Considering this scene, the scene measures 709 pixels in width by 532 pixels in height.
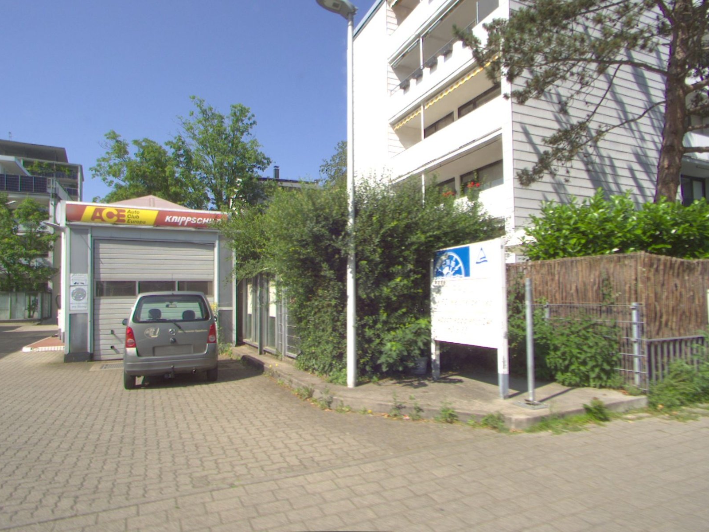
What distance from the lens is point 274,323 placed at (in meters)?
10.4

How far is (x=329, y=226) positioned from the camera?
20.5ft

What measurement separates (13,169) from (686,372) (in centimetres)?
4469

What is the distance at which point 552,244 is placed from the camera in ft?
23.5

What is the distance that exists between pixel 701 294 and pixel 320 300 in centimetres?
540

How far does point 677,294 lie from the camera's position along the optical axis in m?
5.92

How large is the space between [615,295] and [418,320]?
8.97 ft

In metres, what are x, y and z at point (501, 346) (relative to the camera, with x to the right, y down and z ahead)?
(1.79, 0.94, 5.37)

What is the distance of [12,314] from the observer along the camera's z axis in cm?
2863

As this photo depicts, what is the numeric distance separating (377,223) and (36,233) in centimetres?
3178

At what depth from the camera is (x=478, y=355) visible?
800 centimetres

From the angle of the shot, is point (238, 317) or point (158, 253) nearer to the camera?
point (158, 253)

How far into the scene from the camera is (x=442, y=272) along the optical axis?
6473 mm

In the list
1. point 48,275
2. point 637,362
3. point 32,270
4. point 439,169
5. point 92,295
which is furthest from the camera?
point 48,275

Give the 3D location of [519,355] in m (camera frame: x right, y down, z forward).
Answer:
(2.60, 1.36, 6.95)

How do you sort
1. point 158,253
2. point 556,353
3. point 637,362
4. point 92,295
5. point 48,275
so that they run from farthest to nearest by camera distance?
point 48,275, point 158,253, point 92,295, point 556,353, point 637,362

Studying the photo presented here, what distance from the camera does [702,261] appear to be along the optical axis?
22.4ft

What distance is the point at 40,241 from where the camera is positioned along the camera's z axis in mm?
29074

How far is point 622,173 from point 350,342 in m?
12.9

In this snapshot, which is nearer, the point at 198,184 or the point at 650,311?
the point at 650,311

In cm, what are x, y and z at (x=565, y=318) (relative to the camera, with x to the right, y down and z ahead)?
(309, 75, 650)

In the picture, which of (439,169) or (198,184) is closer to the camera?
(439,169)

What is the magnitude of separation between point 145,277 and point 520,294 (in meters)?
9.24
